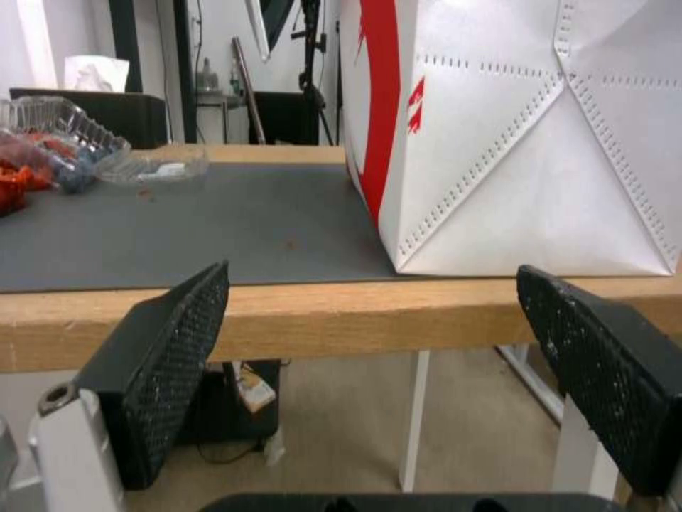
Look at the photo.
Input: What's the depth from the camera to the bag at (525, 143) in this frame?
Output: 20.2 cm
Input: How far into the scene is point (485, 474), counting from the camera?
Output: 115.1 cm
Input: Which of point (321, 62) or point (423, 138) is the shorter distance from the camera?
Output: point (423, 138)
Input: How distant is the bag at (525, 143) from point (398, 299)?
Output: 10.2 cm
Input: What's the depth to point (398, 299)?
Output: 19.4 cm
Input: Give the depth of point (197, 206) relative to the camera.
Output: 34.7 cm
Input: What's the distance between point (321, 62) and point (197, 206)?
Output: 245.0 cm
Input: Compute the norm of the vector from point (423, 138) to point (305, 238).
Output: 11.6 cm
